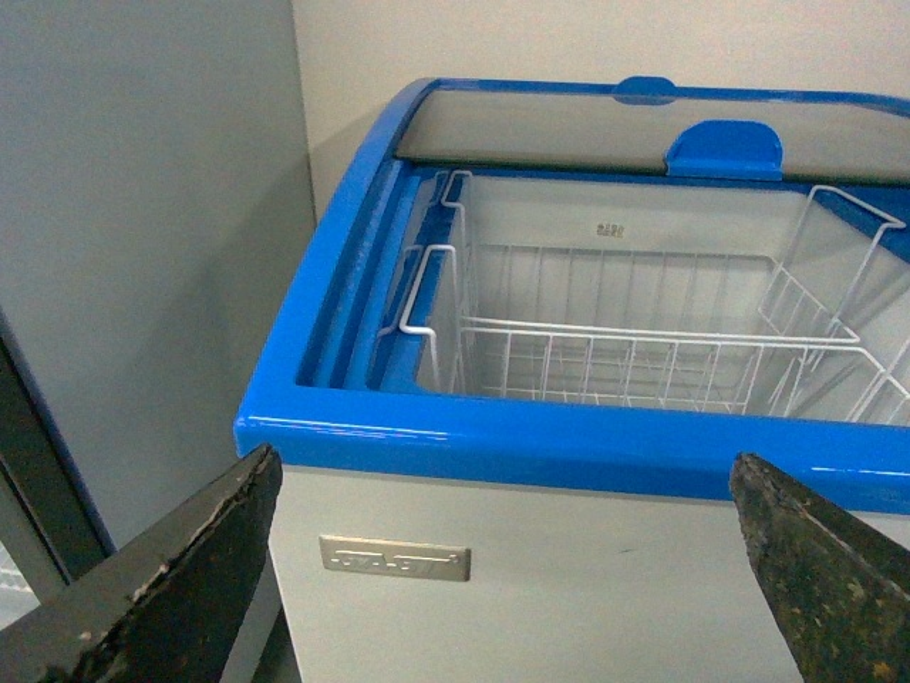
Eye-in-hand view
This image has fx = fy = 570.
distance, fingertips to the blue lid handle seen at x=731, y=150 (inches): 16
